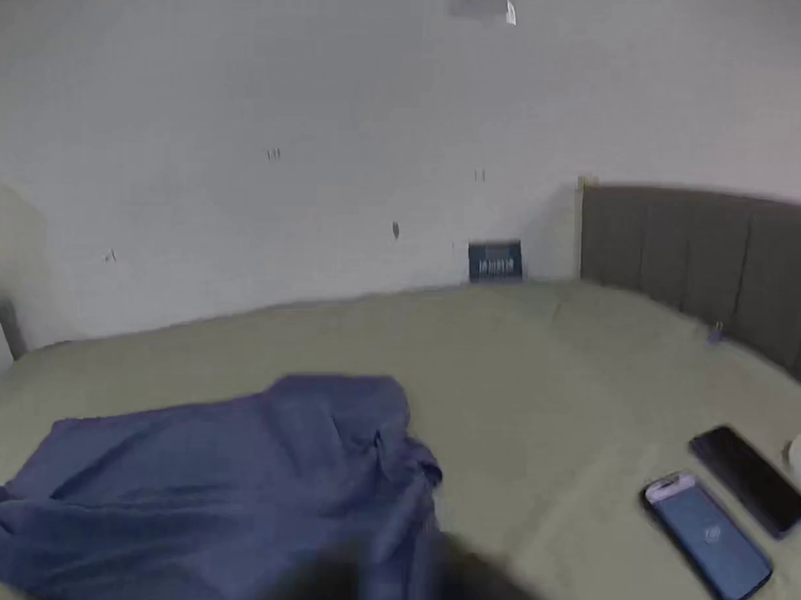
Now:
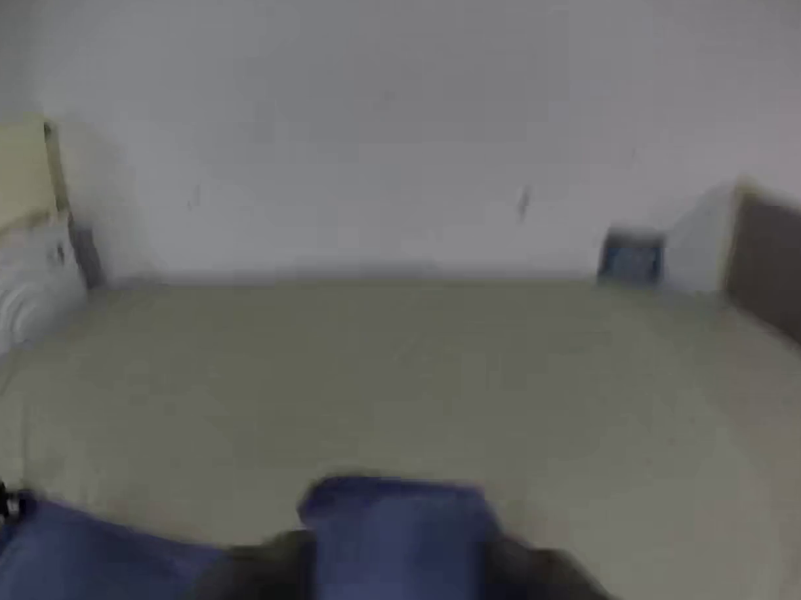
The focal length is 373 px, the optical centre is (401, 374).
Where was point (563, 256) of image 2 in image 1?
[434, 271]
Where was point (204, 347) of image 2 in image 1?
[143, 373]
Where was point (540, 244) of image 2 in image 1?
[413, 264]
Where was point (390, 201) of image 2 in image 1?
[283, 246]
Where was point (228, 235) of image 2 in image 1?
[144, 291]
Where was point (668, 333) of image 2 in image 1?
[520, 304]
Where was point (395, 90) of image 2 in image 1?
[281, 151]
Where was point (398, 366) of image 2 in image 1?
[306, 355]
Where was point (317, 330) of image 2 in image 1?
[237, 346]
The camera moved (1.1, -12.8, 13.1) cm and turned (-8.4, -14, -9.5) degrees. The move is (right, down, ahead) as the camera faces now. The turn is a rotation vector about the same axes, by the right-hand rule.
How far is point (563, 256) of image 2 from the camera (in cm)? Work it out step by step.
Match in image 1: (434, 271)
Lens distortion: too large to triangulate
Estimated depth: about 88.0 cm
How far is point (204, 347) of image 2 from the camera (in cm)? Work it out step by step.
Match in image 1: (143, 373)
Lens distortion: too large to triangulate
Estimated depth: about 59.2 cm
